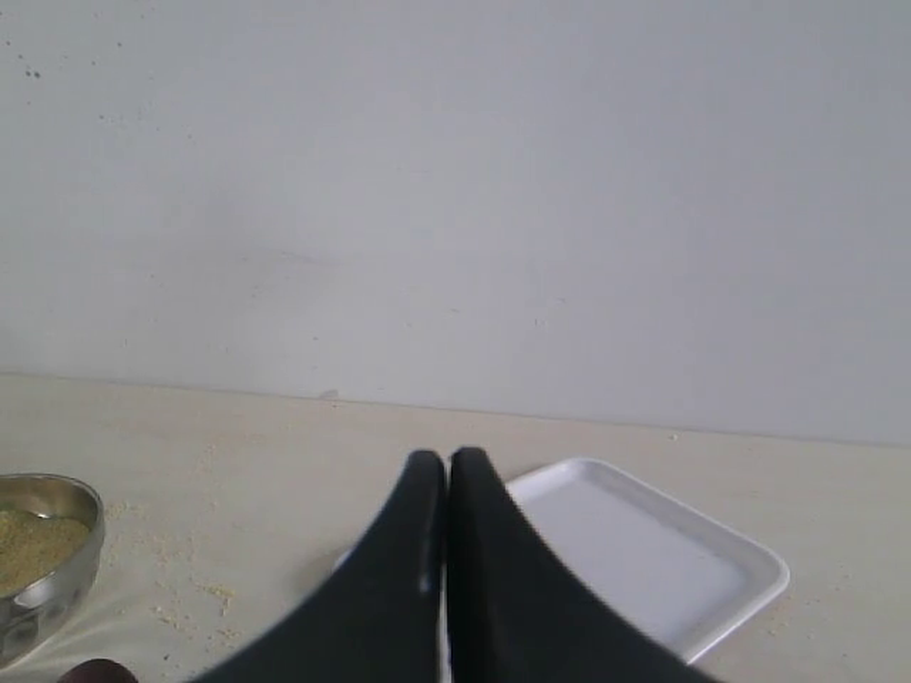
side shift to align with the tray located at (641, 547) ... Right by 5.5 inches
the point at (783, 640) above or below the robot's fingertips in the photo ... Below
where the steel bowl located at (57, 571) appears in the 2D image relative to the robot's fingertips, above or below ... Below
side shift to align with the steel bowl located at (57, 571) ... Left by 8.0 inches
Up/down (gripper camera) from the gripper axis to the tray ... Down
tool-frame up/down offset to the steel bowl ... Down by 7.3 inches
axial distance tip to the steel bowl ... 7.9 inches
